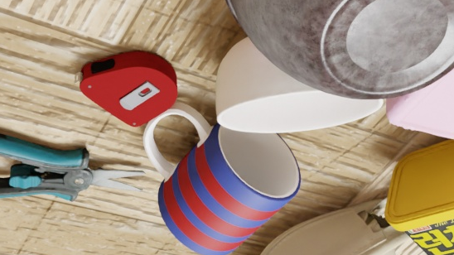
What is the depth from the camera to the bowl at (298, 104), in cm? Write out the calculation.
Edges: (226, 52), (367, 116)
Actual span parallel to the image plane ≈ 9.9 cm
Apparent span = √((367 − 226)² + (116 − 52)²) = 155 px
Focal length ≈ 760 px
Distance from the camera = focal length × actual span / apparent span = 760 × 9.9 / 155 = 48.5 cm
